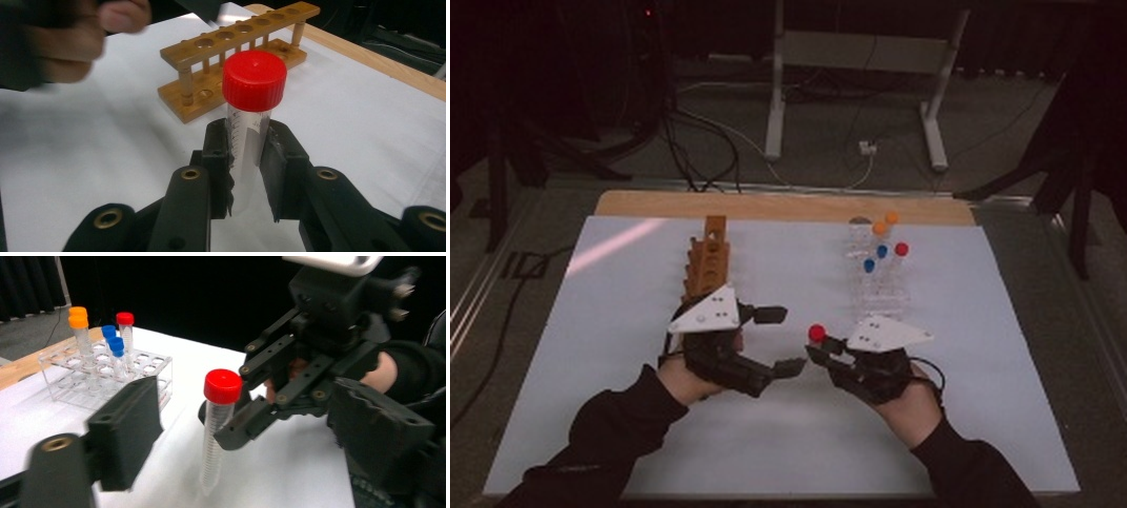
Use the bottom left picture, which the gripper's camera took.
Operator: Guess how far the tube seen at (219, 414) is from the lens.
Robot: roughly 5.5 in
Operator: depth check: pixel (139, 409) beyond pixel (225, 364)?
Robot: no
Operator: From where the camera sits, does pixel (137, 355) lie nearer than pixel (209, 287)?
Robot: yes
Operator: How far from the camera would you say pixel (156, 448) is?
Robot: roughly 11.2 in
